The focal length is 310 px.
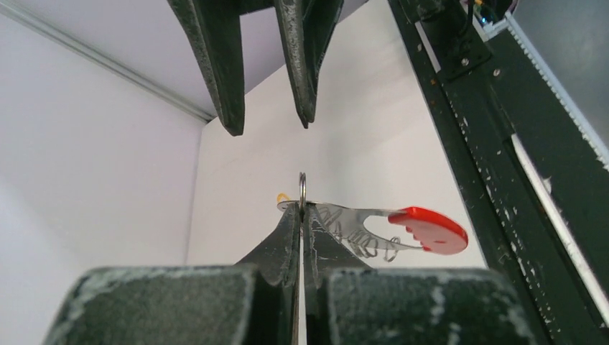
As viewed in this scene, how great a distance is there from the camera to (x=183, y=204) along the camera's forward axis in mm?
903

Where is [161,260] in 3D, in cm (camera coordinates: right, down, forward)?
(-37.4, 22.5, 79.5)

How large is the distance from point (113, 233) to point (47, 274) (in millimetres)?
145

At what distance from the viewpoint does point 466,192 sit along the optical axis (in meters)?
0.43

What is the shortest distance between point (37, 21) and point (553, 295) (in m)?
1.15

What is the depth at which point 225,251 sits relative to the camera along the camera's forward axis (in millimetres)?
739

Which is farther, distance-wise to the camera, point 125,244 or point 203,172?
point 203,172

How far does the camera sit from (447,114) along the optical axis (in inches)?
19.69

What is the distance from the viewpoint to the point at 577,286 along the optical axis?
32.4cm

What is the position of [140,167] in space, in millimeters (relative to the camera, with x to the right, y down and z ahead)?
(-454, -16, 842)

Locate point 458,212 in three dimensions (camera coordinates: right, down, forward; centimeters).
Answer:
(21.4, 5.4, 43.1)

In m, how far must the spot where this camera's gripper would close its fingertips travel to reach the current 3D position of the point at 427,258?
0.35

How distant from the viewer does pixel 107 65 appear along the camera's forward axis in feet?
2.86

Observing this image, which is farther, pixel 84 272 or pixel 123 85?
pixel 123 85

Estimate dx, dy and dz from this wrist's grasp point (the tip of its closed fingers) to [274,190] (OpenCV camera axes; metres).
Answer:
(-0.070, 0.021, 0.553)

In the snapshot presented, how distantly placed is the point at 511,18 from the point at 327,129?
363 millimetres

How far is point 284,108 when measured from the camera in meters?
0.80

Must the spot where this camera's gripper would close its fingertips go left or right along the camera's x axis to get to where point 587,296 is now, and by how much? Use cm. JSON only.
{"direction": "right", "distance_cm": 29.2}

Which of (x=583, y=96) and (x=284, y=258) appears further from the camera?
(x=583, y=96)

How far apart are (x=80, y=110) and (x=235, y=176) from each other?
420 millimetres

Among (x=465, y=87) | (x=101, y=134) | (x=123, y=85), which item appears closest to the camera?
(x=465, y=87)

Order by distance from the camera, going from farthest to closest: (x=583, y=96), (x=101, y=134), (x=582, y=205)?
1. (x=101, y=134)
2. (x=583, y=96)
3. (x=582, y=205)

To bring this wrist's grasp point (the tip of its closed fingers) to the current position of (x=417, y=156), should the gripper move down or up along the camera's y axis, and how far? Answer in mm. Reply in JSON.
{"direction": "up", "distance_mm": 46}

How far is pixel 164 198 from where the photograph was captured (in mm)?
862

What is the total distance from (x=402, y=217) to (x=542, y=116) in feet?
1.20

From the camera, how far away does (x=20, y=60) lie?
712 mm

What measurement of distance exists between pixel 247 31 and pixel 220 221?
518mm
